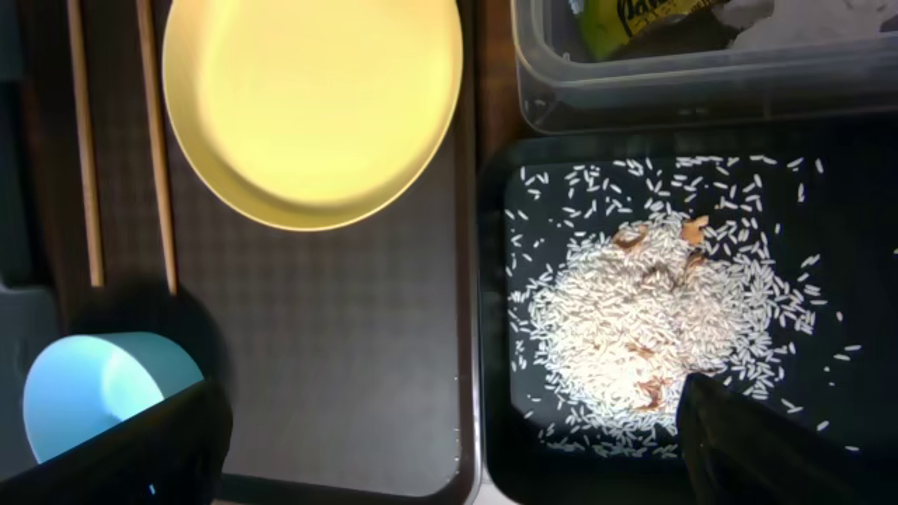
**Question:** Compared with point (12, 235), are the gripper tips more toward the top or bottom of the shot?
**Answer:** bottom

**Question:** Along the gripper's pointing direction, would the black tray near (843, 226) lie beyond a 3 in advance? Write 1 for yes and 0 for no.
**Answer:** 1

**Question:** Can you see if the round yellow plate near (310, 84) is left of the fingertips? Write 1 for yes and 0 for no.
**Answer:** 1

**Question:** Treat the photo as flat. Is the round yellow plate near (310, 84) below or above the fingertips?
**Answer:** above

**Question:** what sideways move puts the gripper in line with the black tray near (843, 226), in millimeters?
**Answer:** right: 195 mm

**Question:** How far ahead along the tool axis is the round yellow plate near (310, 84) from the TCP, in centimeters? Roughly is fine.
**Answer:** 22 cm

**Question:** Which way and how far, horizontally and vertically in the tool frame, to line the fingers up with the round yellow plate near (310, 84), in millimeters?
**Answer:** left: 83 mm; up: 48 mm

